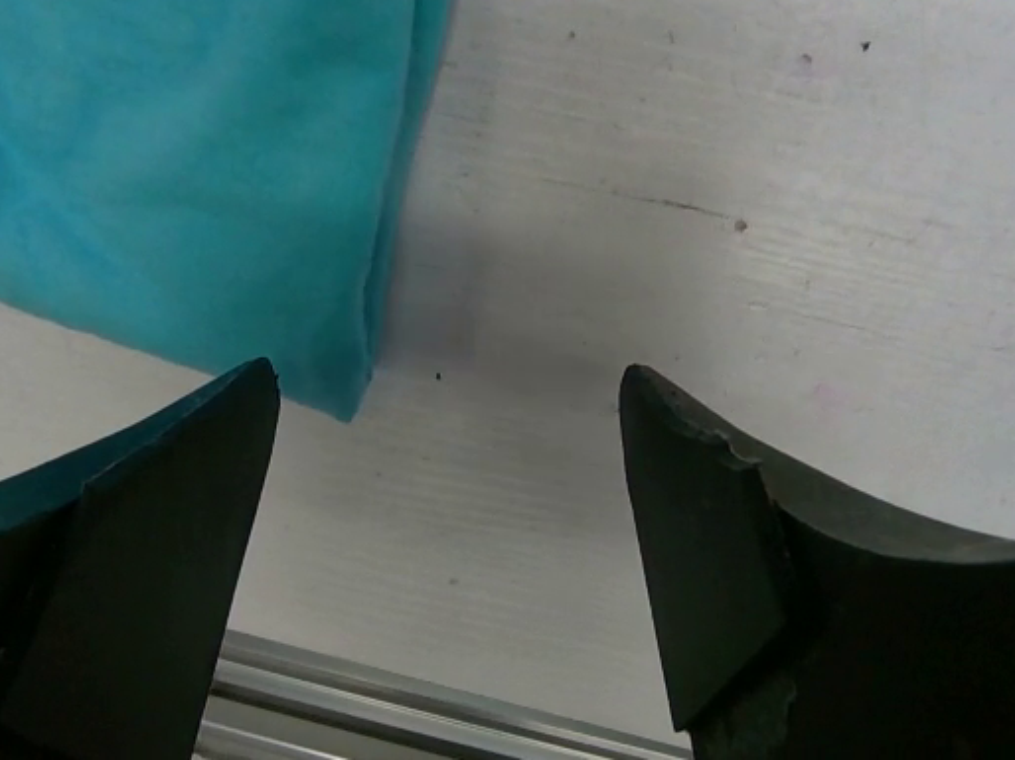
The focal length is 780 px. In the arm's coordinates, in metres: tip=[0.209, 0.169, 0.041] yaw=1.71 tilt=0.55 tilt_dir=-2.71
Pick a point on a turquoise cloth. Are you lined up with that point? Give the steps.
Turquoise cloth: at (147, 34)
Spot straight below the gripper: (476, 321)
Offset right in the picture ≈ -0.061 m
Offset up in the picture ≈ 0.063 m
Picture right, in the arm's axes = (cos(yaw), sin(yaw)) = (cos(1.71), sin(1.71)) = (-0.139, 0.990)
Picture up, in the arm's axes = (-sin(yaw), cos(yaw)) = (-0.990, -0.139)
Move = offset right × picture right + offset up × picture up = -0.061 × (-0.139, 0.990) + 0.063 × (-0.990, -0.139) = (-0.054, -0.069) m
New position = tip + move = (0.209, 0.169) + (-0.054, -0.069) = (0.155, 0.100) m
Length of the move = √((-0.054)² + (-0.069)²) = 0.088 m
Lined up (within 0.02 m)? 0.088 ≥ 0.02, so no
